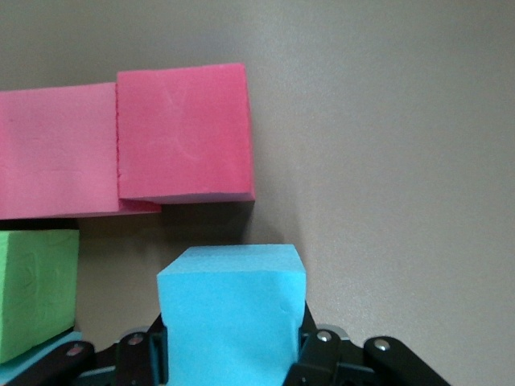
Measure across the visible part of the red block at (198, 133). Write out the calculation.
True size ~ 6.0 cm
Edge pixels: (119, 138), (250, 131)
Size in pixels = sqrt((250 - 119)**2 + (138 - 131)**2) = 131 px
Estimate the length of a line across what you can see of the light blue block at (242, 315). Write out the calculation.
True size ~ 5.3 cm
Edge pixels: (162, 315), (302, 315)
Size in pixels = 302 - 162 = 140 px
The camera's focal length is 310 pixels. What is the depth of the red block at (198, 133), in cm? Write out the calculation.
Distance = focal length * true size / size in pixels = 310 * 6.0 / 131 = 14.2 cm
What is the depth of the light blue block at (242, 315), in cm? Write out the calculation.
Distance = focal length * true size / size in pixels = 310 * 5.3 / 140 = 11.7 cm
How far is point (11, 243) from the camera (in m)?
0.144
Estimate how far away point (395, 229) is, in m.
0.194
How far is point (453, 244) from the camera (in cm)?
19.3
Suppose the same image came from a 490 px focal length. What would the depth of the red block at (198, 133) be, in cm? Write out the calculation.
Distance = focal length * true size / size in pixels = 490 * 6.0 / 131 = 22.4 cm
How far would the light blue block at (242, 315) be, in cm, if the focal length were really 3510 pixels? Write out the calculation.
Distance = focal length * true size / size in pixels = 3510 * 5.3 / 140 = 132.9 cm
